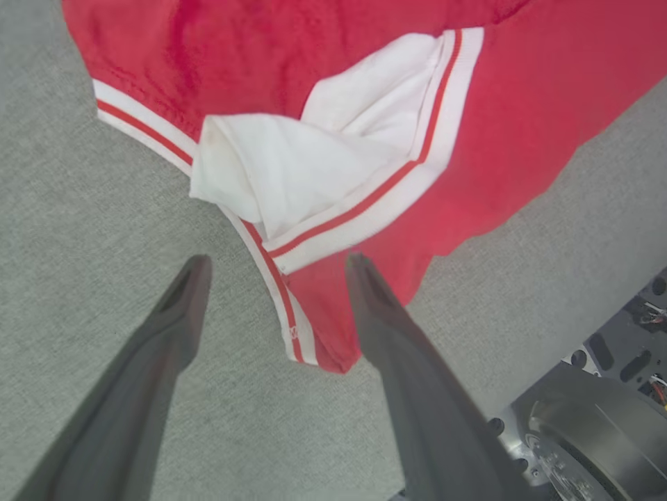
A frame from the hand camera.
Input: Determine whether the surface at x=648, y=47 is positioned at a distance of less than 40 cm from the camera.
Output: Yes.
Input: From the camera, how far is the surface at x=457, y=213?
Output: 17.0 cm.
Input: The surface at x=175, y=341 — depth?
Output: 7.4 cm.
Input: Roughly how much farther back than the surface at x=232, y=113 is the surface at x=367, y=483?
Output: 5.9 cm.
Input: Find the distance between the surface at x=85, y=152 and the camera.
Output: 14.8 cm.
Input: Taking depth into account, what's the distance between the surface at x=648, y=47 and the surface at x=85, y=152?
Output: 31.7 cm.
